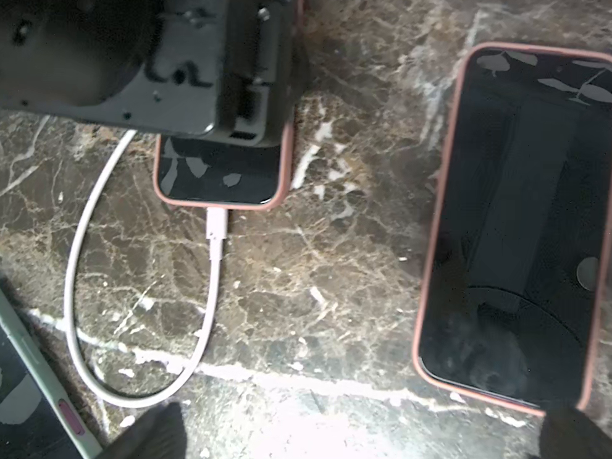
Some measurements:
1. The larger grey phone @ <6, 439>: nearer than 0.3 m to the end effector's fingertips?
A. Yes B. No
A
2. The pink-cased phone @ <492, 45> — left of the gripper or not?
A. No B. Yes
A
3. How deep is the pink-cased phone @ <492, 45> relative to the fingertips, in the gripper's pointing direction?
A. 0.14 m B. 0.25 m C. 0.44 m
A
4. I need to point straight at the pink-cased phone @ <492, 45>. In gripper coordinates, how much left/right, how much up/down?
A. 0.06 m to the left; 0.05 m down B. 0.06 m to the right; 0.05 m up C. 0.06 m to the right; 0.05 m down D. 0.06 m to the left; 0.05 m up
B
